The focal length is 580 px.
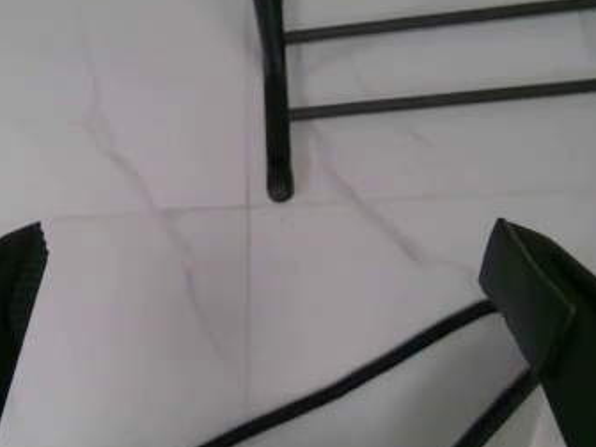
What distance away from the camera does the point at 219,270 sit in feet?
2.811

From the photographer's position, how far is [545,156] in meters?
0.893

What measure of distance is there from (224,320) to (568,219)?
1.651ft

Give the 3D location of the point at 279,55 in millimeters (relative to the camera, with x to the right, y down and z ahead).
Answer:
(-31, -248, 879)

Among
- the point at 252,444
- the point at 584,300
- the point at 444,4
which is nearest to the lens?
the point at 584,300

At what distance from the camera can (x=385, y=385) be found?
31.23 inches

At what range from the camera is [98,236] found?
2.892ft

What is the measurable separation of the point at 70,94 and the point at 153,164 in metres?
0.210

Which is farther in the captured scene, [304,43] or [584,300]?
[304,43]

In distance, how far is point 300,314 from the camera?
0.830 meters

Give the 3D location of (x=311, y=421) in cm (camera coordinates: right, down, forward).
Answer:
(1.6, 27.0, 78.0)

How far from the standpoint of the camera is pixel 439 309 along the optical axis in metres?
0.827

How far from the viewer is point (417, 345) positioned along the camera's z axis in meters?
0.808

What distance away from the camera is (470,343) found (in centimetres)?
80.9

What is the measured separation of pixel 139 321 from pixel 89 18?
1.847 ft

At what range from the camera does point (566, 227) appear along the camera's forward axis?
0.858 meters

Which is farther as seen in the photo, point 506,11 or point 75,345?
point 506,11

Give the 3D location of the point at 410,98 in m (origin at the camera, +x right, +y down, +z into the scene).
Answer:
(0.167, -0.190, 0.929)

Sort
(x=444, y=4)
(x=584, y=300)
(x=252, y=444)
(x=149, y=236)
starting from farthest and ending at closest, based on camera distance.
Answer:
(x=444, y=4) → (x=149, y=236) → (x=252, y=444) → (x=584, y=300)

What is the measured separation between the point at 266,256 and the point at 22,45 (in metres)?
0.603

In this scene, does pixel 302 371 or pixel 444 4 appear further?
pixel 444 4

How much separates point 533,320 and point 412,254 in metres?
0.621

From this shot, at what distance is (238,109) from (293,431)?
0.505m
